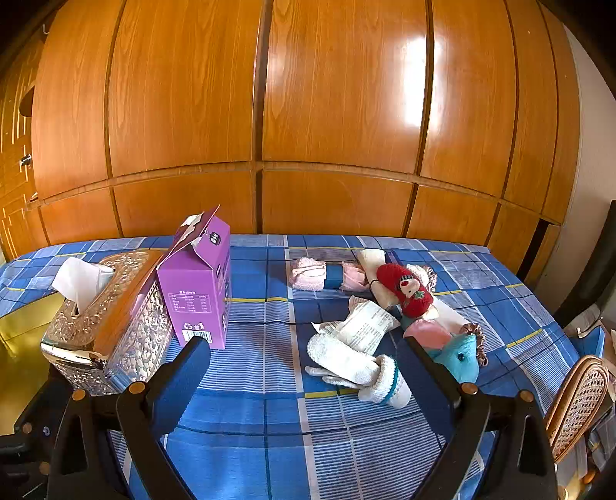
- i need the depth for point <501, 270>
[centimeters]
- 48.8 centimeters
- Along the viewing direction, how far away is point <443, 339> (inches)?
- 9.6 inches
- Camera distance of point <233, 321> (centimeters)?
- 30.7 centimeters
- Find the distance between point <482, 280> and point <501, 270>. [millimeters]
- 144 millimeters
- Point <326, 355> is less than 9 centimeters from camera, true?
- No
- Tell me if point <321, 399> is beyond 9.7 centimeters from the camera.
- Yes
